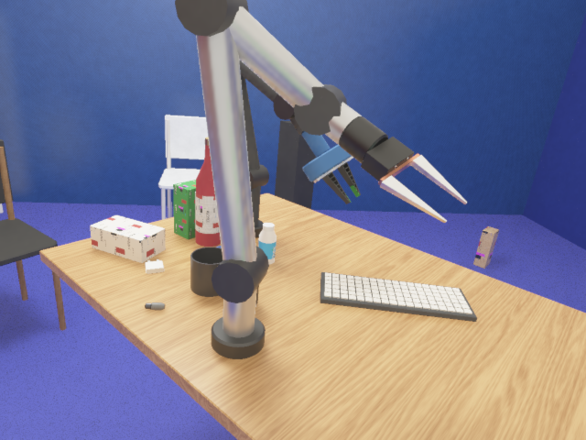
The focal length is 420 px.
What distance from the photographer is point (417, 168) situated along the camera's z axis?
0.679m

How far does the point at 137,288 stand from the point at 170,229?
1.118 ft

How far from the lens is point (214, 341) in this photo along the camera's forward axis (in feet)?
2.547

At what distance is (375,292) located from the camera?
3.304 feet

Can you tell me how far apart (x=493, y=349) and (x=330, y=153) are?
22.07 inches

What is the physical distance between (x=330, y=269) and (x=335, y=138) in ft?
1.682

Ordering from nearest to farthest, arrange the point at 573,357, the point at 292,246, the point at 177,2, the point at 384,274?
the point at 177,2, the point at 573,357, the point at 384,274, the point at 292,246

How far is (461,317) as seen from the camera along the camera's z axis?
0.957 metres

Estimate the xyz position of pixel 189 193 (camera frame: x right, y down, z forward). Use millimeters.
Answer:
(-290, -73, 1173)

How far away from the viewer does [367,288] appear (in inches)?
40.30

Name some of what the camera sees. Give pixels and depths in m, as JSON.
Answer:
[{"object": "charger", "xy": [154, 267], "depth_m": 1.032}, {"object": "keyboard", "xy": [395, 296], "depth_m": 0.999}, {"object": "bottle", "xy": [268, 241], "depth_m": 1.101}]

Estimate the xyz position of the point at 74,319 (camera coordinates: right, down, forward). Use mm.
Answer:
(-1102, 501, 2121)

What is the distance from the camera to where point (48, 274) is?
8.159ft

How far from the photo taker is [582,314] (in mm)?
1032

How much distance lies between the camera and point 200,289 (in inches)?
37.45

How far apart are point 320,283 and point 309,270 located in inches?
3.46

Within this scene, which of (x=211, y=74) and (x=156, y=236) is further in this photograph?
(x=156, y=236)
